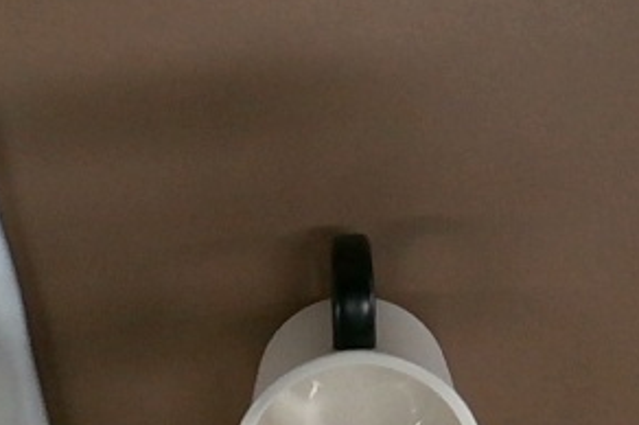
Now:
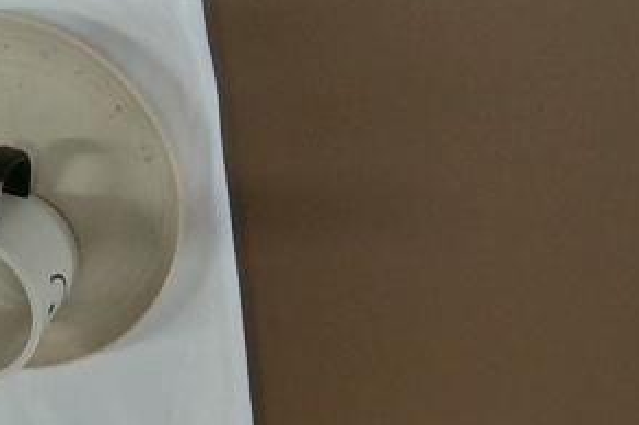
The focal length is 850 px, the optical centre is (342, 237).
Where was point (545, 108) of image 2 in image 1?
[445, 283]
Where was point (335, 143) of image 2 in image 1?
[178, 345]
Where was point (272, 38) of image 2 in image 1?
[81, 219]
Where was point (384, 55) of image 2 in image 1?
[228, 232]
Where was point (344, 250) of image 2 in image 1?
out of view
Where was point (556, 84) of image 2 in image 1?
[455, 253]
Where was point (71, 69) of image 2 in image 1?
out of view
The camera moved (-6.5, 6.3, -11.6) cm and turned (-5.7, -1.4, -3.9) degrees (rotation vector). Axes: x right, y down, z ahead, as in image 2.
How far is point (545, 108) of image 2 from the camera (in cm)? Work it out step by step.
Same point in image 1: (445, 283)
Lens distortion: small
Without the rotation = (445, 283) rotated by (5.7, 1.4, 3.9) degrees = (466, 206)
Shift in y = 206 − 108 = 98 px
Pixels from centre = 206 − 237 = -31 px
Depth = (focal length × move down − pixels from centre × move ahead) ÷ shift = (850 × 6.3 − (-31) × (-11.6)) ÷ 98 = (5355 − 359.6) ÷ 98 = 4995.4 ÷ 98 = 51.0 cm
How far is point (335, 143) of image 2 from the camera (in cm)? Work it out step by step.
Same point in image 1: (178, 345)
Lens distortion: small
Without the rotation = (178, 345) rotated by (5.7, 1.4, 3.9) degrees = (196, 249)
Shift in x = 196 − 335 = -139 px
Pixels from centre = 196 − 342 = -146 px
Depth = (focal length × move right − pixels from centre × move ahead) ÷ shift = (850 × (-6.5) − (-146) × (-11.6)) ÷ (-139) = (-5525 − 1693.6) ÷ (-139) = -7218.6 ÷ (-139) = 51.9 cm
